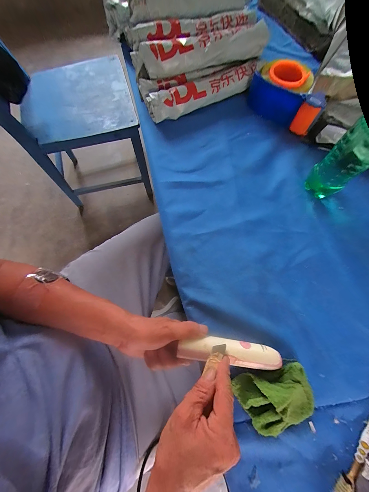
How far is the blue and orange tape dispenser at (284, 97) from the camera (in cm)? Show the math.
Edges: (293, 59), (264, 118)
Actual size ≈ 13.8 cm
Size in pixels = sqrt((293 - 264)^2 + (118 - 59)^2) = 66 px
Focal length ≈ 190 px
Depth = focal length * actual size / size in pixels = 190 * 13.8 / 66 = 39.7 cm
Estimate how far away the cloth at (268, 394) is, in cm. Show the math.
Edges: (241, 372), (277, 436)
Actual size ≈ 9.7 cm
Size in pixels = sqrt((277 - 241)^2 + (436 - 372)^2) = 73 px
Depth = focal length * actual size / size in pixels = 190 * 9.7 / 73 = 25.2 cm
